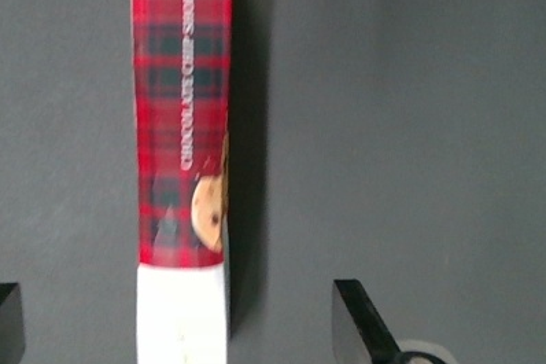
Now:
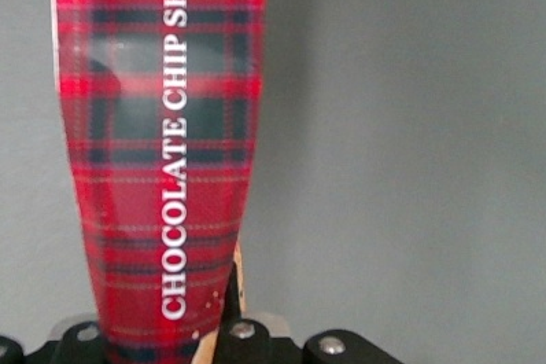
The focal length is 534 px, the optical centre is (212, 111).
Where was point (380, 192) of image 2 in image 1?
[282, 351]
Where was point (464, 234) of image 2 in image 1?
out of view
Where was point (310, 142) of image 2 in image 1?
hidden
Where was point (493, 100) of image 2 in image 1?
[432, 236]
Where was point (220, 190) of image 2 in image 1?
moved
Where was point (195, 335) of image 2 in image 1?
moved
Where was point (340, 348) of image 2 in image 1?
on the gripper
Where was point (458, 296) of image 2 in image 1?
out of view
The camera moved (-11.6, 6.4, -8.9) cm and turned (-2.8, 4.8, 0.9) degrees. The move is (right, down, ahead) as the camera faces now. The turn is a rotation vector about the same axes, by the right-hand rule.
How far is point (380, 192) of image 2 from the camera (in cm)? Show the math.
Match in image 1: (282, 351)
Lens distortion: small
Corrected for the turn = (282, 351) rotated by (2.8, -4.8, -0.9) degrees = (239, 318)
Shift in x = 239 - 380 = -141 px
Pixels from centre = 239 - 212 = 27 px
Depth = (focal length * move right - pixels from centre * move ahead) / shift = (534 * (-11.6) - 27 * (-8.9)) / (-141) = (-6194.4 - (-240.3)) / (-141) = -5954.1 / (-141) = 42.2 cm
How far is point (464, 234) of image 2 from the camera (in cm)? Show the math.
Match in image 1: out of view, so can't triangulate
Estimated depth ~ 43.5 cm
